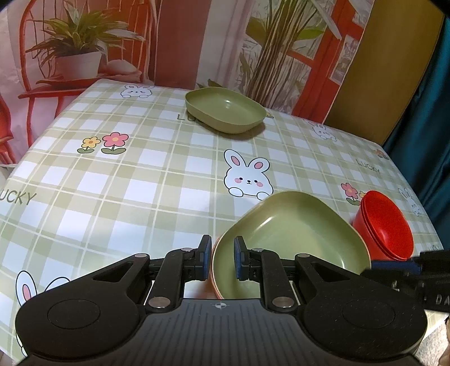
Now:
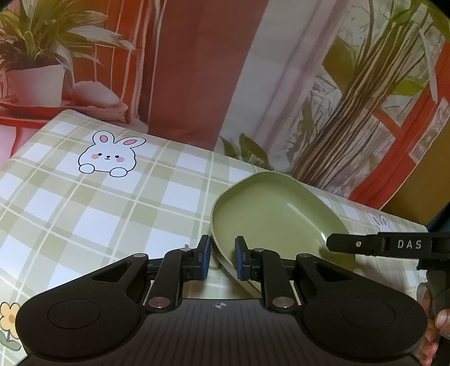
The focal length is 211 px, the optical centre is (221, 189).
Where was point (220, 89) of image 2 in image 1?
[192, 55]
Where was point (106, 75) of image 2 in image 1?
[128, 55]
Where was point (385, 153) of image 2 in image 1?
[306, 79]
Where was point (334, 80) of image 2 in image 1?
[254, 40]
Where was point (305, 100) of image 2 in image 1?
[240, 54]
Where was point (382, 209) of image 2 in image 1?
[325, 121]
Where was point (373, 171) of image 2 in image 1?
[303, 92]
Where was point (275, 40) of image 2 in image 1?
[217, 26]
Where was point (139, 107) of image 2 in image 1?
[148, 72]
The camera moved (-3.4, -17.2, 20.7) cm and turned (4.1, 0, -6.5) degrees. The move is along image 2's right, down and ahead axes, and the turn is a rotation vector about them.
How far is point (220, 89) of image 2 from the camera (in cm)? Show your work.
In image 1: (192, 55)
Lens distortion: too large to triangulate
Estimated depth ≈ 26.0 cm
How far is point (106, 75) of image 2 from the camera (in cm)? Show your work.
In image 1: (128, 55)
Lens distortion: too large to triangulate
Estimated depth ≈ 23.5 cm
